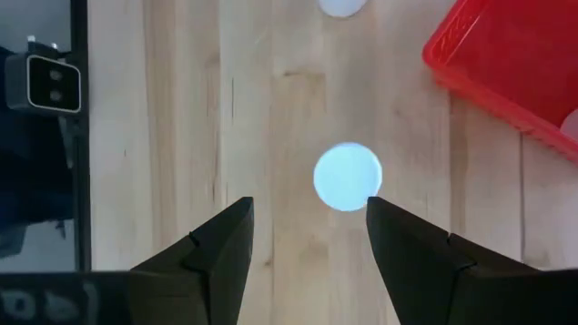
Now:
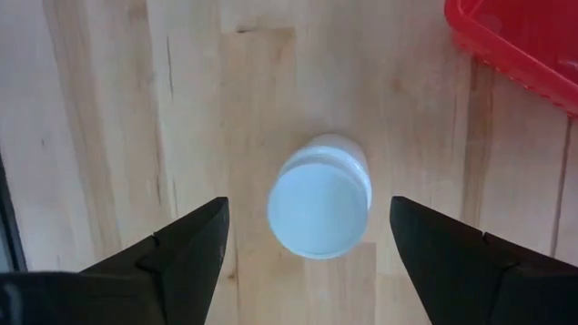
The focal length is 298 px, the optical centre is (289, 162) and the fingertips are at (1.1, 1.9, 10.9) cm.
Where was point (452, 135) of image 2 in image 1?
[439, 147]
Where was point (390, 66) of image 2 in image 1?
[393, 99]
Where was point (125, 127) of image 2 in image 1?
[192, 143]
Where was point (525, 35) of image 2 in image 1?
[485, 76]
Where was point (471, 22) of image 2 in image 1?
[444, 67]
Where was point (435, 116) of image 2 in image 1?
[426, 133]
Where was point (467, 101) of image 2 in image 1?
[448, 122]
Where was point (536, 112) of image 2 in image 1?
[497, 129]
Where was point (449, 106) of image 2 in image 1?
[435, 125]
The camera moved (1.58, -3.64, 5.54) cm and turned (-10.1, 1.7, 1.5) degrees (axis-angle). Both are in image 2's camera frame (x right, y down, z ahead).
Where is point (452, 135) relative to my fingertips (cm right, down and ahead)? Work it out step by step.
Same point in image 1: (439, 147)
Lens distortion: small
With the camera's turn undone = (439, 147) rotated by (10.1, -1.7, -1.5) degrees = (431, 90)
Shift in y = 90 - 135 = -45 px
Pixels from centre = 90 - 162 = -72 px
Depth = (focal length * move down - pixels from centre * move ahead) / shift = (298 * (-3.64) - (-72) * 5.54) / (-45) = (-1084.72 - (-398.88)) / (-45) = -685.84 / (-45) = 15.2 cm
Right of the camera = (x - centre x) * depth / focal length = (452 - 289) * 15.2 / 298 = 8.3 cm
Down from the camera = (y - centre y) * depth / focal length = (135 - 162) * 15.2 / 298 = -1.4 cm
From the fingertips = (right, down, depth) - fingertips = (8.3, -1.4, 15.2) - (1.1, 1.9, 10.9) = (7.2, -3.3, 4.3) cm
Is that point where the fingertips would close? no
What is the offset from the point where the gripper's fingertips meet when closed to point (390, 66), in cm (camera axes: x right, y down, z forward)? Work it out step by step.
Same point in image 1: (393, 99)
Lens distortion: small
With the camera's turn undone = (393, 99) rotated by (10.1, -1.7, -1.5) degrees = (386, 40)
Shift in y = 40 - 66 = -26 px
Pixels from centre = 40 - 162 = -122 px
Depth = (focal length * move down - pixels from centre * move ahead) / shift = (298 * (-3.64) - (-122) * 5.54) / (-26) = (-1084.72 - (-675.88)) / (-26) = -408.84 / (-26) = 15.7 cm
Right of the camera = (x - centre x) * depth / focal length = (390 - 289) * 15.7 / 298 = 5.3 cm
Down from the camera = (y - centre y) * depth / focal length = (66 - 162) * 15.7 / 298 = -5.1 cm
From the fingertips = (right, down, depth) - fingertips = (5.3, -5.1, 15.7) - (1.1, 1.9, 10.9) = (4.2, -7.0, 4.8) cm
Is that point where the fingertips would close? no
